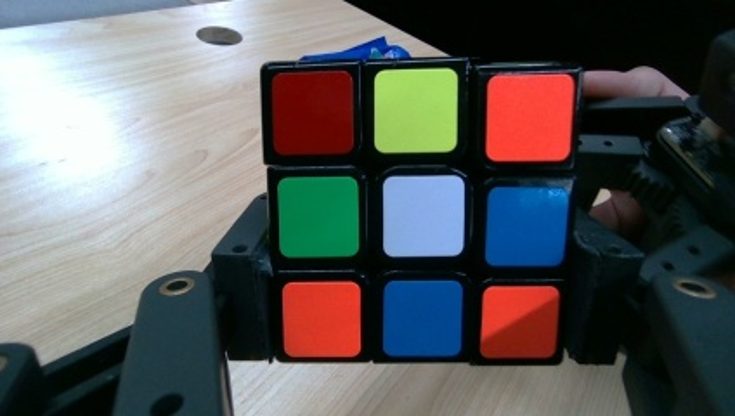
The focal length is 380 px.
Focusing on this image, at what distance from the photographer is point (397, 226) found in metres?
0.075

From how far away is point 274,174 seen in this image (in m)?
0.075

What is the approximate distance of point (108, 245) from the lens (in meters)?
0.217

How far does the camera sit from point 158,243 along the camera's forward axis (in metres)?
0.225

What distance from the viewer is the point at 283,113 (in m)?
0.073

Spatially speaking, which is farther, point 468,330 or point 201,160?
point 201,160

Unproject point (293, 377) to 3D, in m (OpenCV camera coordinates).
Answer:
(-0.037, 0.085, 0.189)

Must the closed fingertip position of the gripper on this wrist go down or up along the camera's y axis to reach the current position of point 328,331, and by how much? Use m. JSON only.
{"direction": "down", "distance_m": 0.024}

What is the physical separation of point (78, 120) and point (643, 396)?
0.359m

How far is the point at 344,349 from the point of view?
0.079 meters

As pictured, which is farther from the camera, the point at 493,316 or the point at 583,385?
the point at 583,385

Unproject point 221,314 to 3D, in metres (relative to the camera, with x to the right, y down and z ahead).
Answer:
(-0.028, 0.020, 0.071)

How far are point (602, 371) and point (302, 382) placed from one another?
0.595 feet

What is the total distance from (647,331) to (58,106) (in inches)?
14.89

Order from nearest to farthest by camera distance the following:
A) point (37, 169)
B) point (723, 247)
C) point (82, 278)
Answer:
1. point (723, 247)
2. point (82, 278)
3. point (37, 169)

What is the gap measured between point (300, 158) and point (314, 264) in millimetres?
22

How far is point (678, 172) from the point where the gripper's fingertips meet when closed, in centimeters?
9.6

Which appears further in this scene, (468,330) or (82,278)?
(82,278)

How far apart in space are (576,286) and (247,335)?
0.068 metres

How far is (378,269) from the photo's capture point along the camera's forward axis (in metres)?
0.077

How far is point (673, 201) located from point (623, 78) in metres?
0.065

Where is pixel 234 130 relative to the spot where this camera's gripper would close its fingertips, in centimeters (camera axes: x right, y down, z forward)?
(-12.1, -6.6, 20.2)

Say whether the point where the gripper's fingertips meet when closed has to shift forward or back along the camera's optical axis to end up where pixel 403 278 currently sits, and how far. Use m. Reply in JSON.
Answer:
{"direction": "back", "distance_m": 0.035}

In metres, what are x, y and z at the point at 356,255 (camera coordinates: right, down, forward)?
(-0.002, 0.010, 0.077)

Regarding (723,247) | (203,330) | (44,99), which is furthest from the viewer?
(44,99)

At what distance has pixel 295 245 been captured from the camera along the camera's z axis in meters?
0.077

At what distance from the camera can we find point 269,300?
78mm
